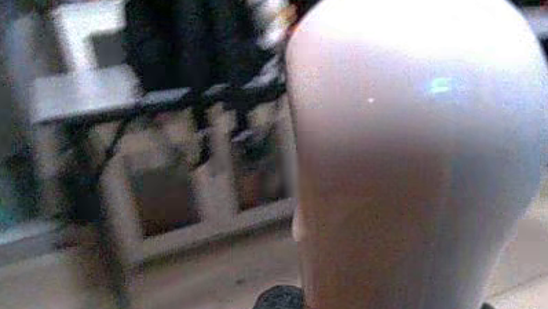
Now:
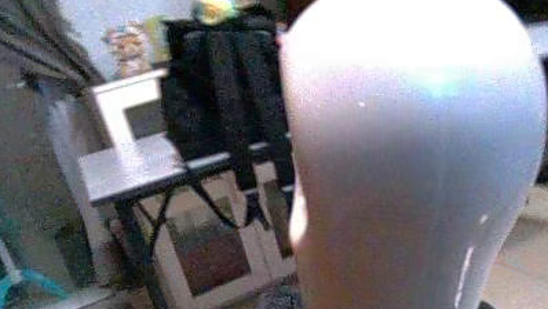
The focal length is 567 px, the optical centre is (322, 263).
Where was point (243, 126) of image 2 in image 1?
[204, 63]
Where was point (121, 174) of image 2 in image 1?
[76, 100]
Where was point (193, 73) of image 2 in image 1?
[158, 4]
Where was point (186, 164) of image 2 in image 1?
[143, 96]
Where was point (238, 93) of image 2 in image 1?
[203, 29]
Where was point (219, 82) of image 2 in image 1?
[184, 15]
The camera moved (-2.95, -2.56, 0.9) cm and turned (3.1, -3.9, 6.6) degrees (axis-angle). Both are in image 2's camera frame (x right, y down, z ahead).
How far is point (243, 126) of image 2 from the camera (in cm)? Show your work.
In image 1: (204, 63)
Lens distortion: small
Without the rotation = (204, 63) rotated by (-3.1, 3.9, -6.6) degrees = (226, 111)
Disparity in x = 226 - 243 = -17 px
Pixels from centre = 226 - 322 = -96 px
Depth = (focal length * move right - pixels from centre * move ahead) / disparity = (567 * (-2.95) - (-96) * 0.9) / (-17) = (-1672.65 - (-86.4)) / (-17) = -1586.25 / (-17) = 93.3 cm
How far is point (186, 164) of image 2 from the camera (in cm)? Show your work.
In image 1: (143, 96)
Lens distortion: small
Without the rotation = (143, 96) rotated by (-3.1, 3.9, -6.6) degrees = (171, 150)
Disparity in x = 171 - 186 = -15 px
Pixels from centre = 171 - 322 = -151 px
Depth = (focal length * move right - pixels from centre * move ahead) / disparity = (567 * (-2.95) - (-151) * 0.9) / (-15) = (-1672.65 - (-135.9)) / (-15) = -1536.75 / (-15) = 102.5 cm
